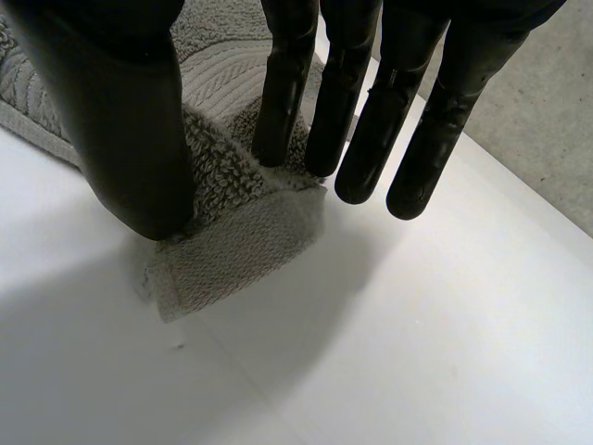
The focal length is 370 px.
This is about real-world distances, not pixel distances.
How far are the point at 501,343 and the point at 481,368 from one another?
0.095 ft

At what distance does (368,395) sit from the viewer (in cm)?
11.8

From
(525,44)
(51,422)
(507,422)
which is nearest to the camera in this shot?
(51,422)

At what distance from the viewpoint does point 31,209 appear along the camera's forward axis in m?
0.105

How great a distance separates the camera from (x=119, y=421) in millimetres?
79

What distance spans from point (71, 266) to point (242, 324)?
51 millimetres

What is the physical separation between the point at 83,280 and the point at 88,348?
2.0cm

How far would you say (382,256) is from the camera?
0.565 feet

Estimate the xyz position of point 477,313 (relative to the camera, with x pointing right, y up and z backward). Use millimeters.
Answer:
(92, -47, -182)

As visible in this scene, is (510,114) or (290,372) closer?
(290,372)

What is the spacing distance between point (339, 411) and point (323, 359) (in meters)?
0.016

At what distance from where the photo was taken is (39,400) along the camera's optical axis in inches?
2.97

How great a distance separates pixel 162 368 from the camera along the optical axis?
9.2cm

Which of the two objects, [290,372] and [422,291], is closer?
[290,372]

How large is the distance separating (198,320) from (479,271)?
0.570 ft

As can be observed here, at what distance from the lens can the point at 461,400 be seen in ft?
0.452

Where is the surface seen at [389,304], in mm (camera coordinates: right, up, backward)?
(40, -36, -153)

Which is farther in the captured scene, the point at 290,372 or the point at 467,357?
the point at 467,357

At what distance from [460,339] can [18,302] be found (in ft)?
0.530

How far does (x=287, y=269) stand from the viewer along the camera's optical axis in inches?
5.40

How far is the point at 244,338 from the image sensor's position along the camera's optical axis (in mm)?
109

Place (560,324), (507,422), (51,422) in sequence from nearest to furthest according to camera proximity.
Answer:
1. (51,422)
2. (507,422)
3. (560,324)

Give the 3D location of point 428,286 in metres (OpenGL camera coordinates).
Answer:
(0.065, -0.032, -0.175)
